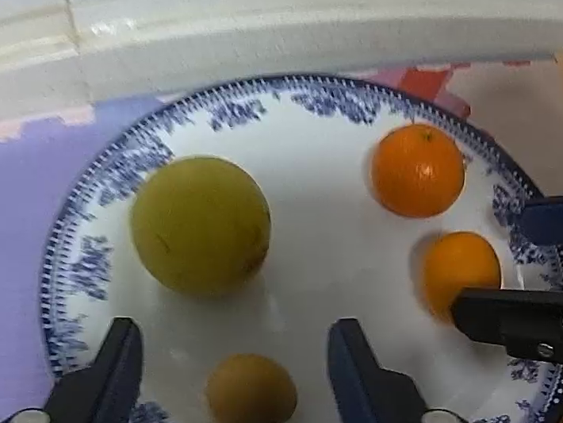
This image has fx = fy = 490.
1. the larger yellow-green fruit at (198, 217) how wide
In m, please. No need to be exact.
~0.05 m
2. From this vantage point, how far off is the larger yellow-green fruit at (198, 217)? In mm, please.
~154 mm
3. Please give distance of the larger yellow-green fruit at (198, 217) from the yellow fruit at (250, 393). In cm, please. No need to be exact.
~6 cm
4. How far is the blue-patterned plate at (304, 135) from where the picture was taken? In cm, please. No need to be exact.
~23 cm
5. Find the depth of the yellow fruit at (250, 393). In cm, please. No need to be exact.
~13 cm
